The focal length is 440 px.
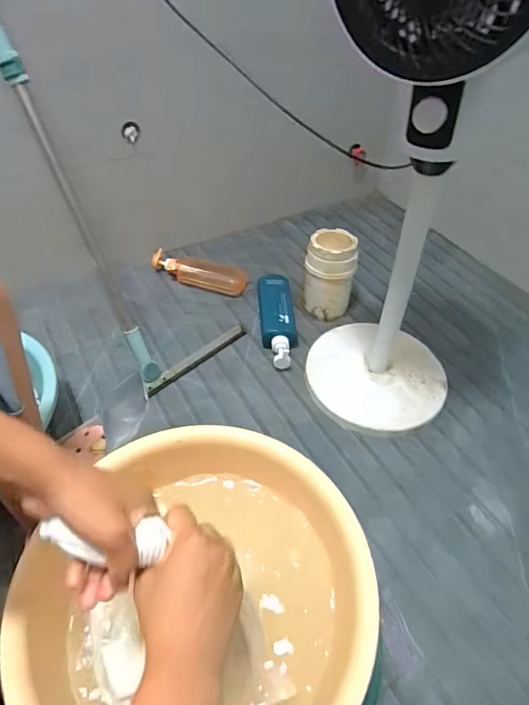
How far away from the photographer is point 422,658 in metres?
0.603

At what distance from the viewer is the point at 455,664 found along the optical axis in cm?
59.6

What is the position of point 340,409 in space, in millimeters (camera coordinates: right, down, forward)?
(147, 110, 854)

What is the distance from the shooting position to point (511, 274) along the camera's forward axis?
1219mm

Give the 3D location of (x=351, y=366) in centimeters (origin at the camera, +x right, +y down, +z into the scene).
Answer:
(18.1, 2.9, 91.7)

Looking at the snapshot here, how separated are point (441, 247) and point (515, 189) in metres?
0.215

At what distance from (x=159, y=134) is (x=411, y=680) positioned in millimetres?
1040

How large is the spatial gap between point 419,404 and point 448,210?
528mm

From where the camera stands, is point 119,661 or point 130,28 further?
point 130,28

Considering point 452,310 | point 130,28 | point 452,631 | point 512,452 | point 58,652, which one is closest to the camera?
point 58,652

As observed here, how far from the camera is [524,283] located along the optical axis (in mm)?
1229

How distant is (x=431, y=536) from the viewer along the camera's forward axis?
71.0 centimetres

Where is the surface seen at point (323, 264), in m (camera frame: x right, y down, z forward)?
(0.128, -0.190, 0.954)

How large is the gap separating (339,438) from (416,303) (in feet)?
1.463

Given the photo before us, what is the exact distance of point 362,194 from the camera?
149.0 centimetres

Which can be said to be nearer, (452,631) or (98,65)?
(452,631)

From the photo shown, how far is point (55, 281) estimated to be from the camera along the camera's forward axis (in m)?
1.044

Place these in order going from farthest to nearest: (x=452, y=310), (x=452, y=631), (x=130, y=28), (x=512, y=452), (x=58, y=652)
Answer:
1. (x=452, y=310)
2. (x=512, y=452)
3. (x=130, y=28)
4. (x=452, y=631)
5. (x=58, y=652)

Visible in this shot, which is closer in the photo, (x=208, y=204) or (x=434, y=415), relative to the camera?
(x=434, y=415)

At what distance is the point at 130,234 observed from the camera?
124.0 centimetres

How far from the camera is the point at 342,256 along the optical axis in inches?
37.10

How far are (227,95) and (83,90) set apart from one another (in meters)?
0.371

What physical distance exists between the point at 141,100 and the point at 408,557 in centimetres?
95.1
